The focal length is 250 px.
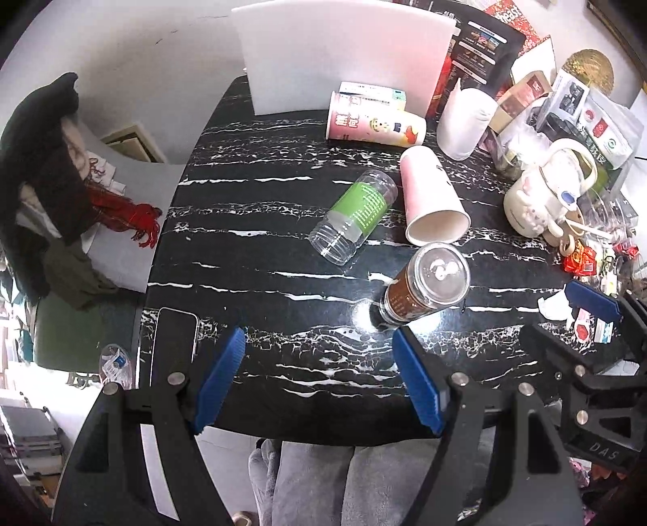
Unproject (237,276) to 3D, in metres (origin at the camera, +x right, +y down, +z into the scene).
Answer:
(-0.112, 0.023, 0.328)

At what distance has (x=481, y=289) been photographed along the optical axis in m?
0.308

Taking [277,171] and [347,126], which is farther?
[277,171]

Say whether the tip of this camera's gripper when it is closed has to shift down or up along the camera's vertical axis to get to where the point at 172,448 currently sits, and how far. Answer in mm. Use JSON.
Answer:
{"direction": "down", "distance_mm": 18}

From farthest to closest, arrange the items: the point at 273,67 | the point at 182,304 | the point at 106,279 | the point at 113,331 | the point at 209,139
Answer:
the point at 113,331
the point at 106,279
the point at 209,139
the point at 273,67
the point at 182,304

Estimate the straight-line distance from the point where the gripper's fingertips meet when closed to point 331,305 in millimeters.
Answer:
183

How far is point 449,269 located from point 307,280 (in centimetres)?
18.2

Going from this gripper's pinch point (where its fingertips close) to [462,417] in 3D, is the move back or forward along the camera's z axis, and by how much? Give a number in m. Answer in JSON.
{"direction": "back", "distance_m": 0.075}

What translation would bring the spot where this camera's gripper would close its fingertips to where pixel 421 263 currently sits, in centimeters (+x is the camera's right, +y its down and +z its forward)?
(8.8, -3.1, 7.1)

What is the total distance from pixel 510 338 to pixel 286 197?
41.1cm

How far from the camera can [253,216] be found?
361mm

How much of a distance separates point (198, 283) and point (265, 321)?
0.116 metres

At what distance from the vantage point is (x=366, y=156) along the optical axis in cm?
39.6

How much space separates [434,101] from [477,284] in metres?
0.359

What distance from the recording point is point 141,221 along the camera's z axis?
0.681 m

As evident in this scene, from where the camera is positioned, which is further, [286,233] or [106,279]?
[106,279]

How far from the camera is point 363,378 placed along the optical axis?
0.277 m

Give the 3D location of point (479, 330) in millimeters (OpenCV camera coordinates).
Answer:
(225, 100, 288)

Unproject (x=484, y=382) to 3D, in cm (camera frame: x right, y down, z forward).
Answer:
(23.1, 17.2, 26.0)

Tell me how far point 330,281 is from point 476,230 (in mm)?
252

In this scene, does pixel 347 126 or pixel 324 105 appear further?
pixel 324 105

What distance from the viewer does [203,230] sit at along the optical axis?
0.356 metres

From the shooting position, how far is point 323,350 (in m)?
0.292

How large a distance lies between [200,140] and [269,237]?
292 millimetres

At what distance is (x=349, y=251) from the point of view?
296 millimetres

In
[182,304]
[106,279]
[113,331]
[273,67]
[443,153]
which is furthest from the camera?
[113,331]

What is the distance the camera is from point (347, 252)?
0.968 ft
